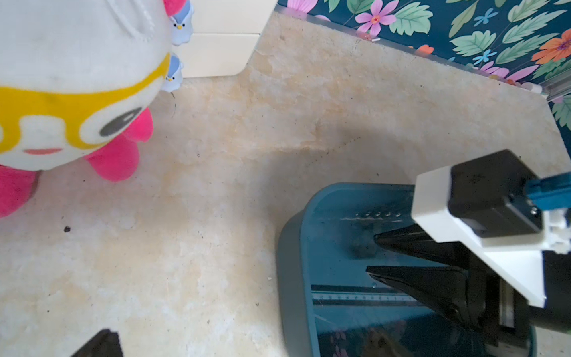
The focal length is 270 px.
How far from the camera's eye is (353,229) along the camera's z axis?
11.79 inches

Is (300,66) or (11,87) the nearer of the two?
(11,87)

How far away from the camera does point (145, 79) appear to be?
0.103 meters

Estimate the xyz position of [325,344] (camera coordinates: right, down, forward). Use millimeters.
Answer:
(35, 141, 246)

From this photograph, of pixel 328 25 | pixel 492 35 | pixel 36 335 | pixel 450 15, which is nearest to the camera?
pixel 36 335

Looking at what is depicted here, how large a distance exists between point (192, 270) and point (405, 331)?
0.744ft

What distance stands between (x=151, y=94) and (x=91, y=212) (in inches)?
5.21

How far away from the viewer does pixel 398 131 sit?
39.8 cm

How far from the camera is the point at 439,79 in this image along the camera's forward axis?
0.486 metres

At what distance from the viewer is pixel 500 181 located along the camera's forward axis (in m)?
0.136

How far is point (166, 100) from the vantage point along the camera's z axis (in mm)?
247

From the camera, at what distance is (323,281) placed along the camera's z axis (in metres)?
0.264

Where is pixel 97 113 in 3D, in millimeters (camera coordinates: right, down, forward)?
(-72, -24, 94)

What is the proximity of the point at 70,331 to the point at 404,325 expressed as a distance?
0.302 metres

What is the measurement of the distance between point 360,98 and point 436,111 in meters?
0.149

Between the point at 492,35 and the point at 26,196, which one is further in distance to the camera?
the point at 492,35

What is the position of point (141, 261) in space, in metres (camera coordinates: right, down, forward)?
(-0.115, 0.062, 0.196)

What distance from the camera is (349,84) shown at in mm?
384

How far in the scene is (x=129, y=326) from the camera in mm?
180

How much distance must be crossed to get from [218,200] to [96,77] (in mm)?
166

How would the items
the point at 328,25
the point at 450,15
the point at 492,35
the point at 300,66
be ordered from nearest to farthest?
the point at 300,66, the point at 328,25, the point at 450,15, the point at 492,35

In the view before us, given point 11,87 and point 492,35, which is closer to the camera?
point 11,87

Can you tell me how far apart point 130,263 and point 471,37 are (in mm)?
603
